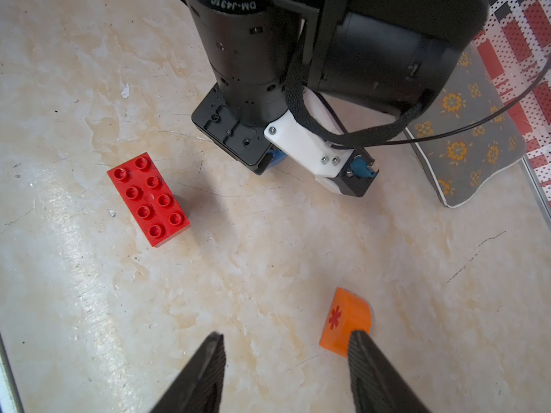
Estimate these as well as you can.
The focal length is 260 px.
How far above or below the gripper's pointing line is the wide red studded plastic brick in the wrist camera image, in mm? Format: JSON Use signs: + is up.
Answer: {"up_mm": 9}
Tell the distance of the fingers tips to the red asterisk. (Unit: mm) Format: JSON
Answer: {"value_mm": 212}
Is the wide red studded plastic brick positioned to the left or right of the gripper in this frame? Format: JSON
Answer: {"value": "left"}
